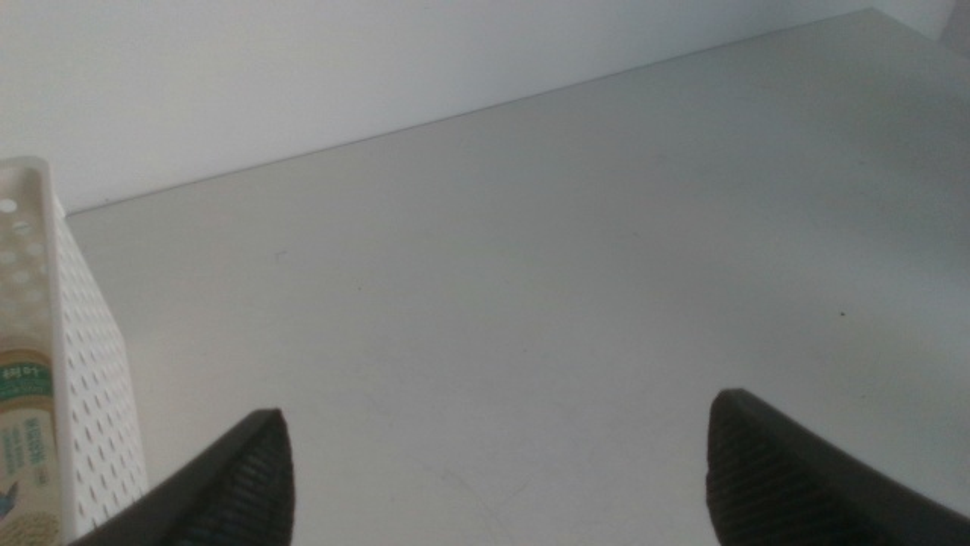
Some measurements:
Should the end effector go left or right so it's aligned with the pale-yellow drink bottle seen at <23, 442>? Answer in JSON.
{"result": "left"}

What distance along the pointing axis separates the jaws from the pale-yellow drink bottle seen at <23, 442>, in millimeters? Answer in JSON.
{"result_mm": 196}

